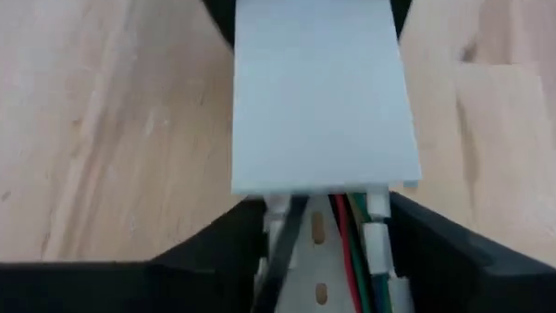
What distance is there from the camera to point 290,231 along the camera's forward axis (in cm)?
9.0

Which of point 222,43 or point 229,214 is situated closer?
point 229,214

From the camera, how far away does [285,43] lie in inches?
3.51

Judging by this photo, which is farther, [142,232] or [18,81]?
[18,81]

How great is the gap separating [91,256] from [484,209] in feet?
0.562

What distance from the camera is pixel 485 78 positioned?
6.08 inches

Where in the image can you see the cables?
[352,242]

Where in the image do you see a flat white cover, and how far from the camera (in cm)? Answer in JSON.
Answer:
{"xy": [317, 89], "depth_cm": 8.4}

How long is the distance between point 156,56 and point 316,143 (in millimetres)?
116

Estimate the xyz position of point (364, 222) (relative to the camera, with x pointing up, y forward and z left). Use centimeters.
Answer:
(-2.2, 9.7, -2.8)

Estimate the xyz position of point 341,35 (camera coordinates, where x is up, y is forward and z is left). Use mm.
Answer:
(36, 89, -19)

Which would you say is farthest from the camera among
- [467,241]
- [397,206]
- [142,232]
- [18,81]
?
[18,81]

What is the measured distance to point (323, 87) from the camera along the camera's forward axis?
0.084m

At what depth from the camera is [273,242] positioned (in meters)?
0.087

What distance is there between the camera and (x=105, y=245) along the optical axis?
125 millimetres

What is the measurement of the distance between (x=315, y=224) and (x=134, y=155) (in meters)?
0.087

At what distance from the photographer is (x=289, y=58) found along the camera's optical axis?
0.087 metres

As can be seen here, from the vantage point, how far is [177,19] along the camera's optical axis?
6.41 inches

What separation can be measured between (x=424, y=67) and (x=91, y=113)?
6.65 inches
